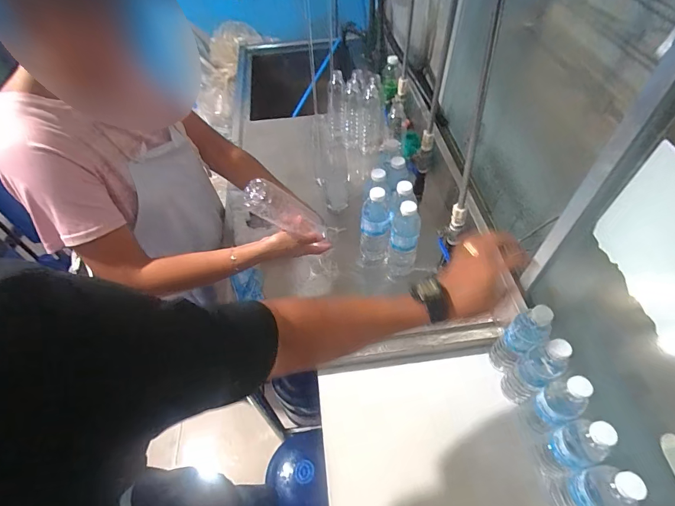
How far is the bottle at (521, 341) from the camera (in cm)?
71.7
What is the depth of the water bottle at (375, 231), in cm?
84.6
